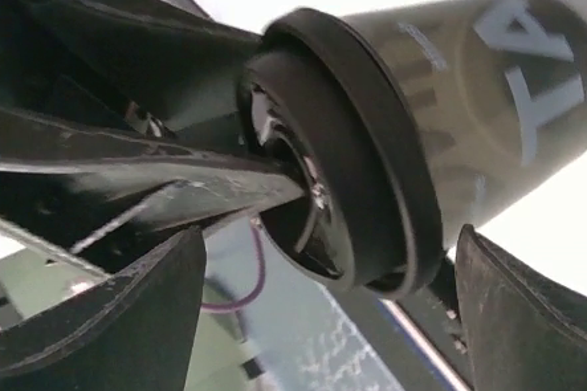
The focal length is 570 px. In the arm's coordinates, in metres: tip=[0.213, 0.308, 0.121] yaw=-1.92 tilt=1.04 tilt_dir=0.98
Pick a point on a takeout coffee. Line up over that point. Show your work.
Takeout coffee: pixel (484, 109)
Spot straight below the gripper: (340, 235)
Gap right in the image: about 0.001 m
Gap up in the image: about 0.025 m
Image right, in the arm's axes = (cos(yaw), sin(yaw)) = (cos(-1.92), sin(-1.92)) = (-0.342, -0.940)
Image up, in the arm's axes = (-sin(yaw), cos(yaw)) = (0.940, -0.342)
Move = gap right * image right + gap up * image up = 0.001 * (-0.342, -0.940) + 0.025 * (0.940, -0.342) = (0.023, -0.009) m
Target = tip + move = (0.213, 0.308) + (0.023, -0.009) = (0.236, 0.299) m
Distance to move = sqrt(0.023^2 + (-0.009)^2) = 0.025 m
Already lined up (within 0.02 m)? 0.025 >= 0.02, so no
